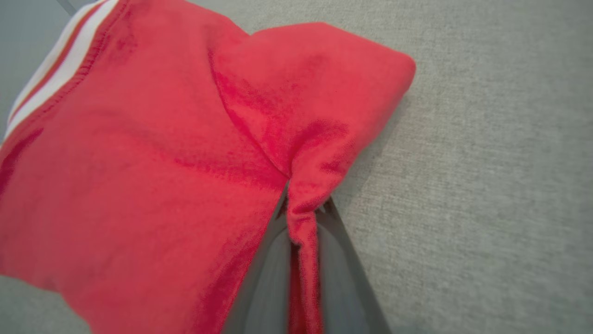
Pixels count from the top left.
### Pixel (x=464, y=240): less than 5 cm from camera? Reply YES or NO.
NO

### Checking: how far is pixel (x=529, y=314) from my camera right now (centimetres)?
approx. 6.8 cm

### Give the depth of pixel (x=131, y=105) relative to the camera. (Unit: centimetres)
approx. 11.8 cm

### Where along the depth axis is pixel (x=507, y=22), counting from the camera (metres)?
approx. 0.133 m

